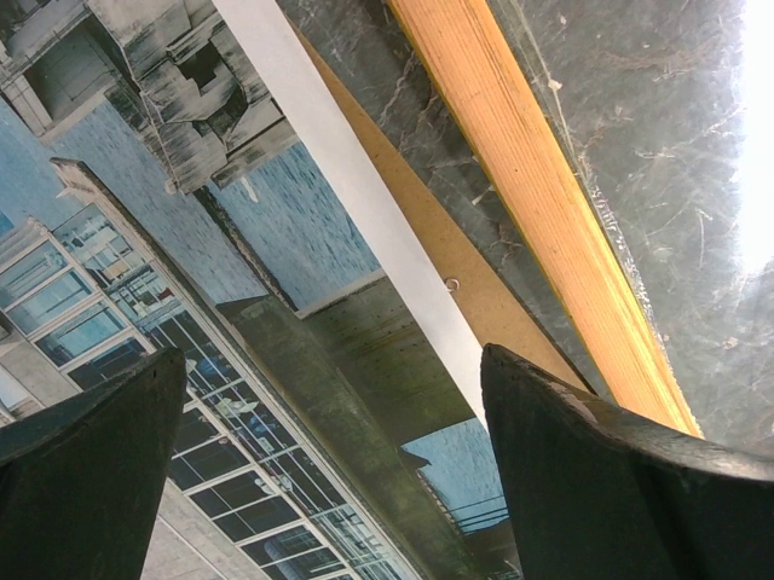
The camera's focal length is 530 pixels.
Estimate how much forward motion is left before the fingertips draw level with the brown backing board at (x=491, y=312). Answer in mm.
=> About 21 mm.
What lateral offset do the fingertips have to make up to be aligned with the brown backing board at (x=491, y=312) in mm?
=> 52 mm right.
